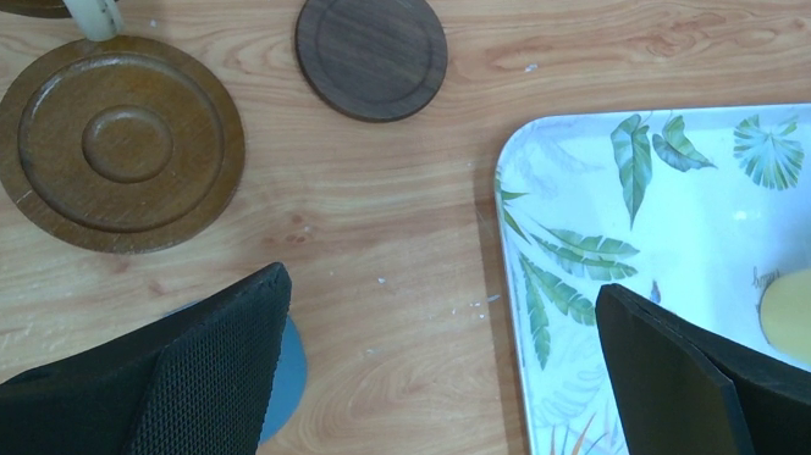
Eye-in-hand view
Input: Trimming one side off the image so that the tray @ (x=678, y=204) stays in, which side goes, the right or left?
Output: Left.
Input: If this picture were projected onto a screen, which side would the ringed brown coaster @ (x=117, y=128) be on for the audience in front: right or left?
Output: Left.
